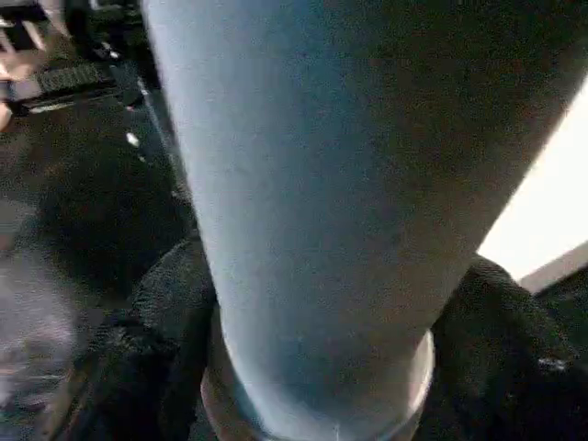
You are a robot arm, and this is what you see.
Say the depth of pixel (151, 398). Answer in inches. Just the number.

2.4

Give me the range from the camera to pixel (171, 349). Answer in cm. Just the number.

6.5

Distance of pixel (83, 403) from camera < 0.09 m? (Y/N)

Y.

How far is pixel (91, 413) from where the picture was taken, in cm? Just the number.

5.3

